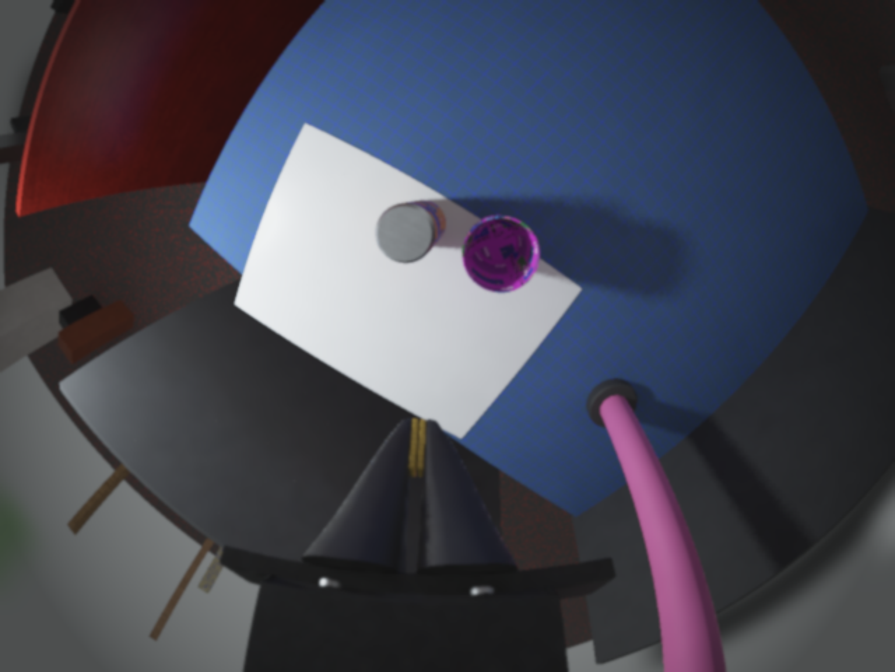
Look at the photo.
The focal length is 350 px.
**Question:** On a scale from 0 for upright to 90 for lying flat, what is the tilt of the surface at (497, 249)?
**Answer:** 90 degrees

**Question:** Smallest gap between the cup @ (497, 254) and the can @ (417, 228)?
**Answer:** 2.9 cm

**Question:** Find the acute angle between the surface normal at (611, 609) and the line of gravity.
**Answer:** 90 degrees

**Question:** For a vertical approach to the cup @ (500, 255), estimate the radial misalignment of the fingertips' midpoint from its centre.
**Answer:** 4.2 cm

